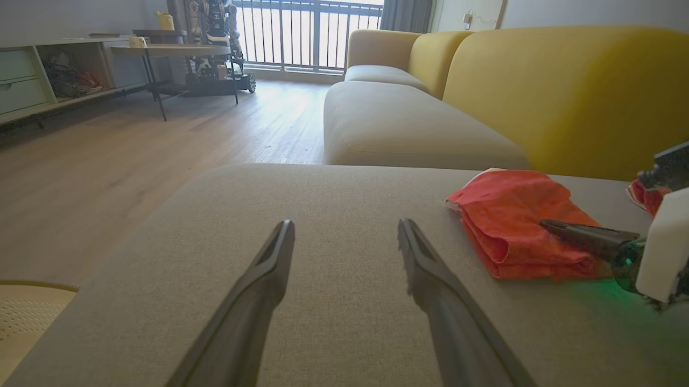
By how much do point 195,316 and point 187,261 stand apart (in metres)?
0.074

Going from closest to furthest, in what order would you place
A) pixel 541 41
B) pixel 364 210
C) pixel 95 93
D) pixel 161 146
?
pixel 364 210 < pixel 541 41 < pixel 161 146 < pixel 95 93

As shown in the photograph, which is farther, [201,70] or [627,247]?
[201,70]

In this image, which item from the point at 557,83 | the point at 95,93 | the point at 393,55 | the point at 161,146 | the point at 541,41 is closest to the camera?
the point at 557,83

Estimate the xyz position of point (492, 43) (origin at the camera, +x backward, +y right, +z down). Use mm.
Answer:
(-1112, 642, -702)

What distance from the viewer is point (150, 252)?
29.0cm

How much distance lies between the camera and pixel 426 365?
0.198 m

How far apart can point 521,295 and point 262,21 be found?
438.8 centimetres

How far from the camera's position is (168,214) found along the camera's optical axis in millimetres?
354

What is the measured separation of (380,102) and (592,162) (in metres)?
0.711

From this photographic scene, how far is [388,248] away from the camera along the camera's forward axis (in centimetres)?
29.2

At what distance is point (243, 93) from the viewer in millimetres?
2782

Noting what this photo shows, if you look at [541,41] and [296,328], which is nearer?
[296,328]

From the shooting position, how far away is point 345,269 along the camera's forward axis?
267 mm

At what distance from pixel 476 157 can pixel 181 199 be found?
2.302ft

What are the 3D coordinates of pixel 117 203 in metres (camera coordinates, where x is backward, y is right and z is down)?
(-1.020, -0.907, -0.008)

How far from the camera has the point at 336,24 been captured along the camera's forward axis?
11.631ft

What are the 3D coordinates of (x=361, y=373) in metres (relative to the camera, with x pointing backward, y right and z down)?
(-0.191, 0.012, 0.124)

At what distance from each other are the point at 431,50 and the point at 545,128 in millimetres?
1461

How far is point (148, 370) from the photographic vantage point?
18.5cm

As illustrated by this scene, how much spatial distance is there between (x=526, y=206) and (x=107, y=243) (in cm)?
113.2

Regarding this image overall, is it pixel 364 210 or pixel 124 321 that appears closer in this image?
pixel 124 321

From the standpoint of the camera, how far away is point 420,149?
70.5 cm
